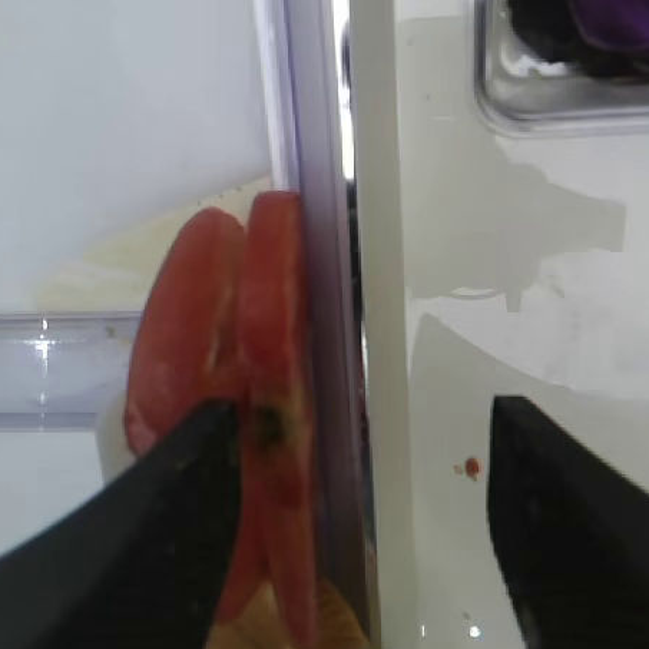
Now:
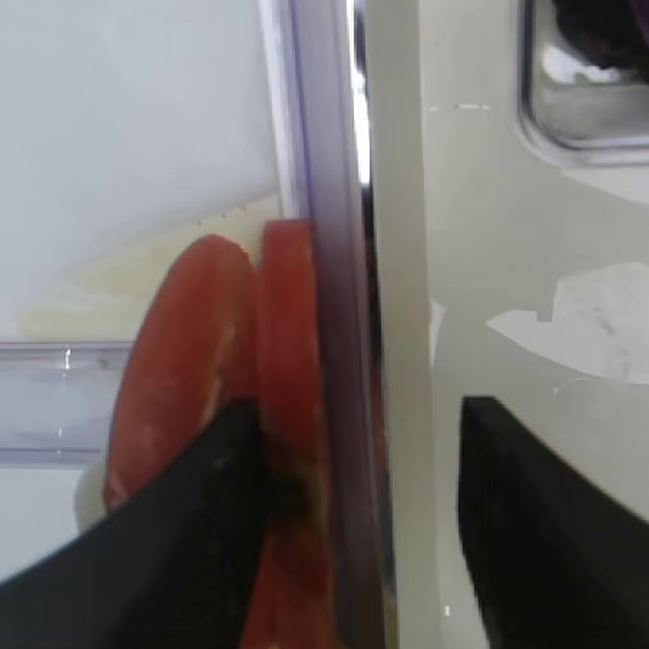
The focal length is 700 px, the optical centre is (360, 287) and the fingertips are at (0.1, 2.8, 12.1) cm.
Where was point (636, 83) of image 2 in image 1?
[580, 76]
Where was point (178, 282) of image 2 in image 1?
[189, 244]
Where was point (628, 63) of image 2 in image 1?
[571, 58]
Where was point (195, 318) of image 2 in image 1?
[199, 278]
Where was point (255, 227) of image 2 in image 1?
[250, 205]
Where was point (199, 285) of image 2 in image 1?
[202, 250]
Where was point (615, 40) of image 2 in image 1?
[558, 36]
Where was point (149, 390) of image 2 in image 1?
[163, 337]
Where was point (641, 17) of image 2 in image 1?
[577, 16]
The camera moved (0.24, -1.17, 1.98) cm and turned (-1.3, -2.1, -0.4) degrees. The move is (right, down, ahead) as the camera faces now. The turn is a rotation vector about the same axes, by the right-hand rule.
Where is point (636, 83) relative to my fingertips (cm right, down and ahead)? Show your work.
Same point in image 1: (580, 76)
Lens distortion: small
With the camera's turn undone = (580, 76) rotated by (1.3, 2.1, 0.4) degrees = (612, 57)
Shift in y = 57 - 83 = -26 px
Pixels from centre = 57 - 287 = -230 px
Depth = (focal length * move down - pixels from centre * move ahead) / shift = (700 * (-1.17) - (-230) * 1.98) / (-26) = (-819 - (-455.4)) / (-26) = -363.6 / (-26) = 14.0 cm
Right of the camera = (x - centre x) * depth / focal length = (636 - 360) * 14.0 / 700 = 5.5 cm
Down from the camera = (y - centre y) * depth / focal length = (83 - 287) * 14.0 / 700 = -4.1 cm
Offset = (right, down, depth) - fingertips = (5.5, -4.1, 14.0) - (0.1, 2.8, 12.1) = (5.4, -6.9, 1.9) cm
Would closing now pinch that exact spot? no
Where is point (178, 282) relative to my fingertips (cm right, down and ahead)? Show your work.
Same point in image 1: (189, 244)
Lens distortion: small
With the camera's turn undone = (189, 244) rotated by (1.3, 2.1, 0.4) degrees = (216, 227)
Shift in y = 227 - 282 = -55 px
Pixels from centre = 227 - 287 = -60 px
Depth = (focal length * move down - pixels from centre * move ahead) / shift = (700 * (-1.17) - (-60) * 1.98) / (-55) = (-819 - (-118.8)) / (-55) = -700.2 / (-55) = 12.7 cm
Right of the camera = (x - centre x) * depth / focal length = (178 - 360) * 12.7 / 700 = -3.3 cm
Down from the camera = (y - centre y) * depth / focal length = (282 - 287) * 12.7 / 700 = -0.1 cm
Offset = (right, down, depth) - fingertips = (-3.3, -0.1, 12.7) - (0.1, 2.8, 12.1) = (-3.4, -2.9, 0.6) cm
Would closing now pinch that exact spot? no
